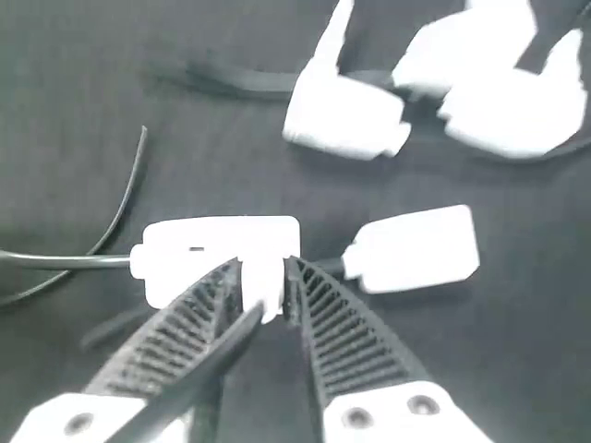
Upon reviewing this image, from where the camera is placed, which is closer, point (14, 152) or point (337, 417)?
point (337, 417)

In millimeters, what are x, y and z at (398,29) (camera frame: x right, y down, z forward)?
(57, -98, 223)

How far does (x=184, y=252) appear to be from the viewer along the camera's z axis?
0.136 metres

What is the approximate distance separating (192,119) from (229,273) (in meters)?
0.120

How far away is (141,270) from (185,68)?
4.89 inches

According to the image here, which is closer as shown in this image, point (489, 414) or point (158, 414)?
point (158, 414)

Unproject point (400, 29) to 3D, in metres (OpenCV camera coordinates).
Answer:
(0.058, -0.098, 0.223)

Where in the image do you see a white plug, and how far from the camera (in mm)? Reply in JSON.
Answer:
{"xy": [204, 252], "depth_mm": 136}

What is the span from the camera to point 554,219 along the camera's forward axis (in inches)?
8.30

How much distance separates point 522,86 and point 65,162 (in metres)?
0.221

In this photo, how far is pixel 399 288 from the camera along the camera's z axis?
192 millimetres

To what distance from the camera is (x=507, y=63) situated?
19.4 centimetres

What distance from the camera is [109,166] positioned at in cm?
21.0

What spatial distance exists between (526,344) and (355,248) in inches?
3.74

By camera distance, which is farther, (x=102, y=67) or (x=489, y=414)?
(x=102, y=67)

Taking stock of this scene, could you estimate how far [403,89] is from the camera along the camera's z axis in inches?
8.36

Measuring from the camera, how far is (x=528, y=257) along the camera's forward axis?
20.8cm

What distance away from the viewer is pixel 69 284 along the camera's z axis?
0.202m

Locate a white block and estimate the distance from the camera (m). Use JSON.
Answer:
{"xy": [416, 247], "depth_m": 0.188}
